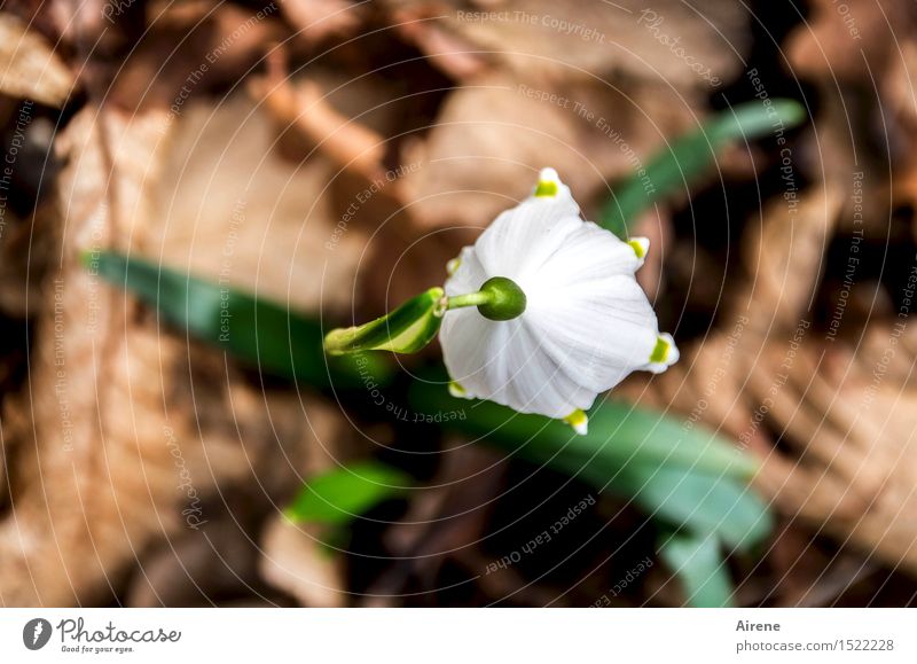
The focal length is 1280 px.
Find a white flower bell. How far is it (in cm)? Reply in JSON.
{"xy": [556, 311], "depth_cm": 13.4}
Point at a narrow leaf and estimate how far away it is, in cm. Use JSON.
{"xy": [237, 323], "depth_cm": 15.4}
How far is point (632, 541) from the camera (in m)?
0.167
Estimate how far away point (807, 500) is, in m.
0.172
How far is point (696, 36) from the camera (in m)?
0.172
